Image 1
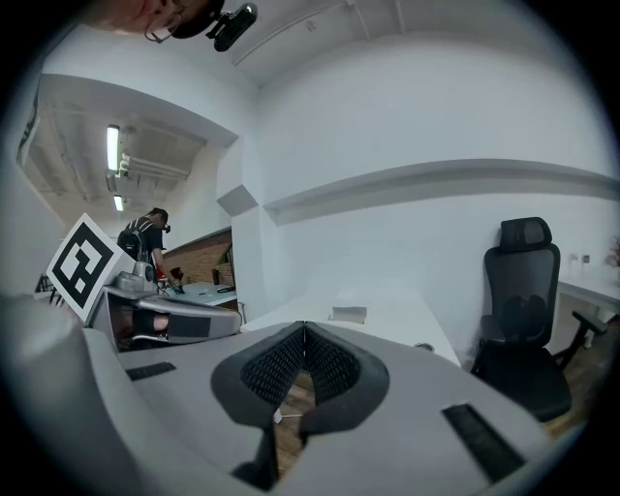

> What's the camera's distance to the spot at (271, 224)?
46.3 in
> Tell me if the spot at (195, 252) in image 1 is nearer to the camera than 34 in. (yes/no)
no
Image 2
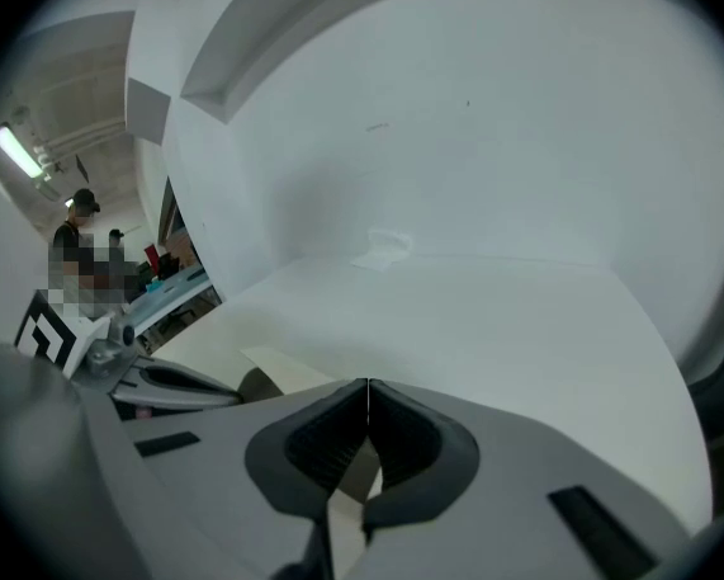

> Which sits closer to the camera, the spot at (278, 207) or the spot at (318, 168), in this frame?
the spot at (318, 168)
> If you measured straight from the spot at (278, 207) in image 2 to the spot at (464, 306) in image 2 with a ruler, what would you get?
24.0 in
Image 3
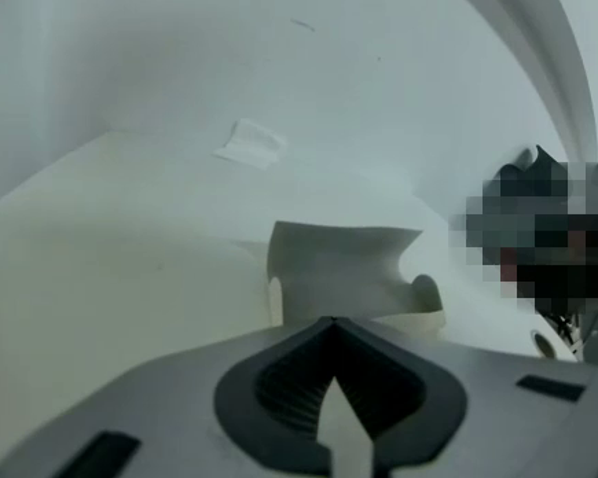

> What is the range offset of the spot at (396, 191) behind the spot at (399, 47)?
8.1 in
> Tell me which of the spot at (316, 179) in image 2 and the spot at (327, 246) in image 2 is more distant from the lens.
the spot at (327, 246) in image 2
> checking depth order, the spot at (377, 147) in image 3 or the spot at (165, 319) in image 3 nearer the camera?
the spot at (165, 319) in image 3
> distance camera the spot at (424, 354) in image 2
7.8 in
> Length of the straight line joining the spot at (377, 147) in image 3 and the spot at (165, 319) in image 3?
20.2 in
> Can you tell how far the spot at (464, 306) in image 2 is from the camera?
9.5 in
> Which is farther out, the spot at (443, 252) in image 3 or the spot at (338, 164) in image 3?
the spot at (338, 164) in image 3
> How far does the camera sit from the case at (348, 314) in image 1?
24.1 in
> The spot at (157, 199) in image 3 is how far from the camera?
9.3 in
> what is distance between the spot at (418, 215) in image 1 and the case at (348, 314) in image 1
27.1 in
